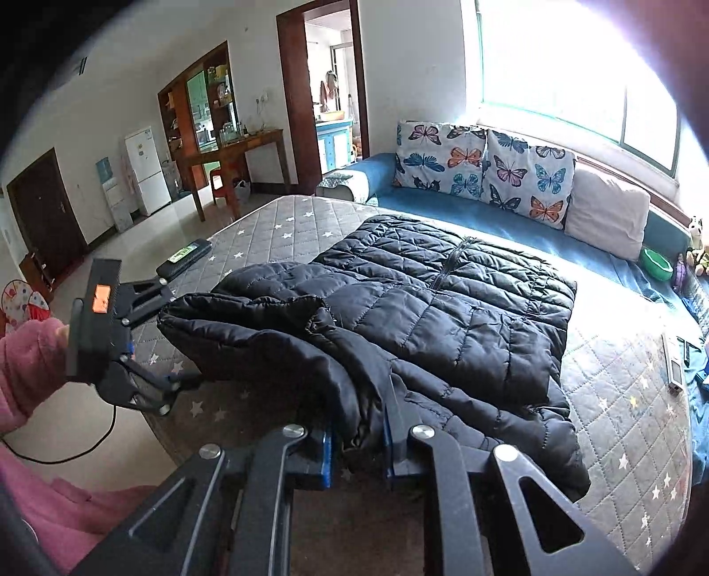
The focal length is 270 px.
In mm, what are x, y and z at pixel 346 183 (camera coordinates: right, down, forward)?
(-42, -608, 1326)

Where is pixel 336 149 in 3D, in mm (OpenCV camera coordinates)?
(-207, -1715, 2765)

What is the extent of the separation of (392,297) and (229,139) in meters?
2.655

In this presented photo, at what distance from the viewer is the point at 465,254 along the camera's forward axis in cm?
42.7

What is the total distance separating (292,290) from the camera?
0.309m

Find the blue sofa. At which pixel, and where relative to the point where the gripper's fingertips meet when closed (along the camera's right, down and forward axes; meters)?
[511,234], offset (0.788, -0.369, 1.050)

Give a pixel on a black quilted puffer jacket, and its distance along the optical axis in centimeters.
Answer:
[448, 309], 29.3 centimeters

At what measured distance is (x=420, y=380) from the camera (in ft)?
0.725

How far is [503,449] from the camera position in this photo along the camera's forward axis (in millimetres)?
63

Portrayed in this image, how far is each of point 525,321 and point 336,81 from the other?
3.675m

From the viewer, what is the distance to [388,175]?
162.6cm

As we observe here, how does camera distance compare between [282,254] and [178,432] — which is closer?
[178,432]

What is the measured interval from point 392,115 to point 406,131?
278mm

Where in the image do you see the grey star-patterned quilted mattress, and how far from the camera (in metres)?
(283, 221), 0.649 metres

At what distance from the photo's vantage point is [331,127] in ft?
8.279

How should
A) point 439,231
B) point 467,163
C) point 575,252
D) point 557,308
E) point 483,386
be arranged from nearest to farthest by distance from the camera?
point 483,386, point 557,308, point 439,231, point 575,252, point 467,163

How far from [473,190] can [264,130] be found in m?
1.912

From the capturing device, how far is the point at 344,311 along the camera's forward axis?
0.288 meters

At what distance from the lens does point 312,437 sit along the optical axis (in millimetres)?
76

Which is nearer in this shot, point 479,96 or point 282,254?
point 282,254
